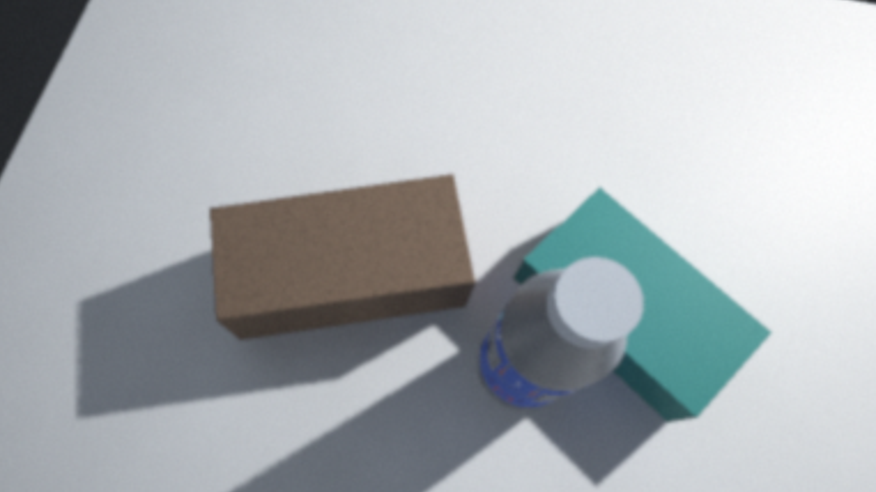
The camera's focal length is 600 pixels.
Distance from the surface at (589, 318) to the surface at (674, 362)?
5 inches
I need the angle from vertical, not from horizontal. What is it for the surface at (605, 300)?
90 deg
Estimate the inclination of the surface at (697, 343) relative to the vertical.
90 deg
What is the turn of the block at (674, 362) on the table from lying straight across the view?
45 deg
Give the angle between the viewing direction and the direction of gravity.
21 deg
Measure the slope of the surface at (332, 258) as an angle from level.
0 deg
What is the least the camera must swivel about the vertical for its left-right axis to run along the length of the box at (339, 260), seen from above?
10 deg
